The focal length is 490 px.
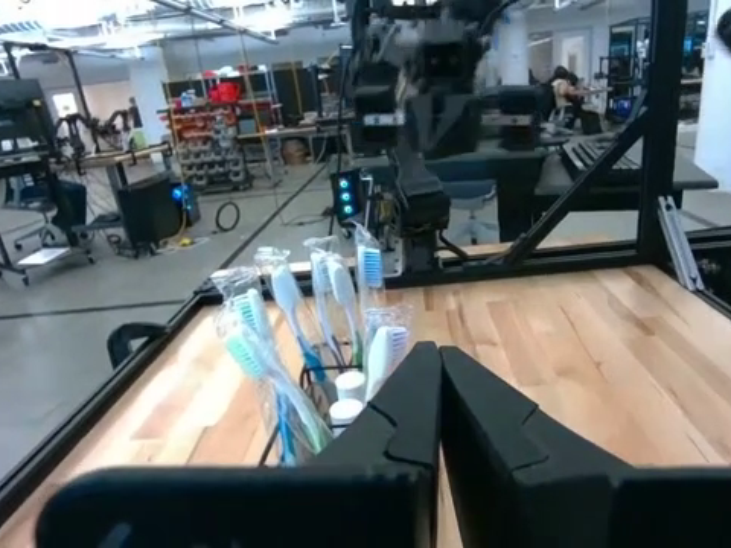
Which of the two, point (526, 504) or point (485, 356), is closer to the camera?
point (526, 504)

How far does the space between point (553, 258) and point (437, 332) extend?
256 mm

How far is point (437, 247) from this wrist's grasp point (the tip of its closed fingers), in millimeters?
664

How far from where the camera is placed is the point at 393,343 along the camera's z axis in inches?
9.46

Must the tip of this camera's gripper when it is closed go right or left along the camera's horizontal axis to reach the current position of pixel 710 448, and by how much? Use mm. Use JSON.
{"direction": "right", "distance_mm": 265}

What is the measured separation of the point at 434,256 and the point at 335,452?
709 millimetres

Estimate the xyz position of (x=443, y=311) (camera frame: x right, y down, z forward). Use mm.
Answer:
(107, 51, 663)

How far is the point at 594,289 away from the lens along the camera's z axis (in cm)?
66.1

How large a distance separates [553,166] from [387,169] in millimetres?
543

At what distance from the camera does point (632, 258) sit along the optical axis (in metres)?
0.72

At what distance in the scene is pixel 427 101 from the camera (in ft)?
1.66

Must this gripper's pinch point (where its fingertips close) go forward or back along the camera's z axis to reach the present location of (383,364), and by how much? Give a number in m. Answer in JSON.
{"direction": "forward", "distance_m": 0.132}

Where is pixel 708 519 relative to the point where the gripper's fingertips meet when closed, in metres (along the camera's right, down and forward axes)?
(0.009, -0.002, -0.074)

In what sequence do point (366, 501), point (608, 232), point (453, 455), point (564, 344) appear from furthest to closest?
point (608, 232) → point (564, 344) → point (453, 455) → point (366, 501)

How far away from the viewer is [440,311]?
2.179 feet

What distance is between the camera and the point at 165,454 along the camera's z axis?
1.552 ft

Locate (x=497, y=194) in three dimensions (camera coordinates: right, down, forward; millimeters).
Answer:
(282, -170, 1038)

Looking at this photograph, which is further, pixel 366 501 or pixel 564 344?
pixel 564 344

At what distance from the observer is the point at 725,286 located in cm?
70.1

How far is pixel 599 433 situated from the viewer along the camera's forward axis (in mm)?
415

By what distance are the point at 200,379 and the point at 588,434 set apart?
16.62 inches

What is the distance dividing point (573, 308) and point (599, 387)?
17.2 centimetres

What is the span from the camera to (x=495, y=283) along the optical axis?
0.72 m

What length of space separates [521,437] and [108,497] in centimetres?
4.9

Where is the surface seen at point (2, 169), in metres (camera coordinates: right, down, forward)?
(-2.202, -0.634, 3.094)

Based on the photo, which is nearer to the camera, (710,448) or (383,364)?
(383,364)

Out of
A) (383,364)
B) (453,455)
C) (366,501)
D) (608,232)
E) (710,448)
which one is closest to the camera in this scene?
(366,501)
